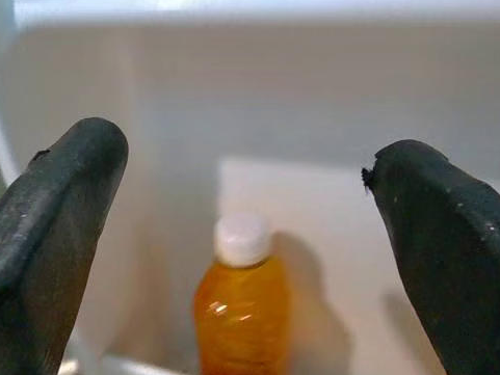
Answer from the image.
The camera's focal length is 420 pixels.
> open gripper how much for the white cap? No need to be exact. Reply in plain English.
The white cap is approximately 3 centimetres in width.
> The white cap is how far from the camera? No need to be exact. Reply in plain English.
From the viewpoint of this photo, the white cap is 23 centimetres away.
